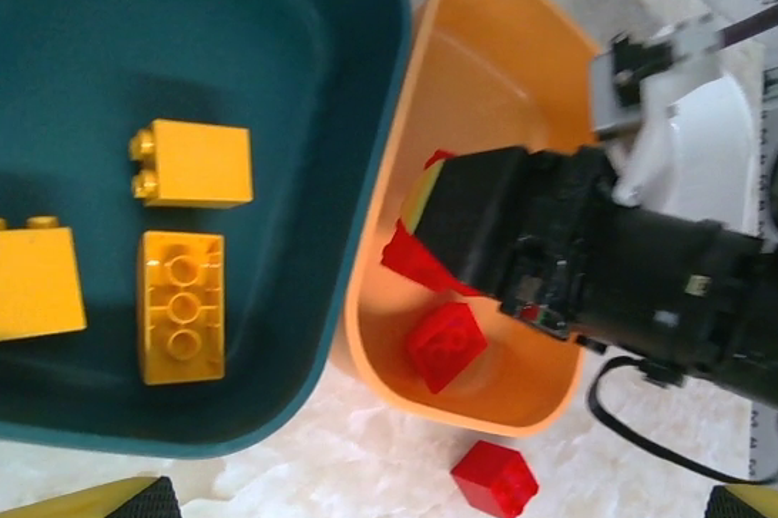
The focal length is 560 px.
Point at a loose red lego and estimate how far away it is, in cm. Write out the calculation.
Position in the image: (496, 478)
Endpoints: (468, 451), (523, 507)
Size in the image = √((523 − 468)² + (507 − 451)²) = 78 px
True size ≈ 4.8 cm
Distance = focal length × true size ÷ size in the image = 560 × 4.8 ÷ 78 = 34.5 cm
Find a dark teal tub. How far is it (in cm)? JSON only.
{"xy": [297, 387], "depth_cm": 22.9}
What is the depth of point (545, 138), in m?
0.40
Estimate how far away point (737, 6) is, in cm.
56.1
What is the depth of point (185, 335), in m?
0.24
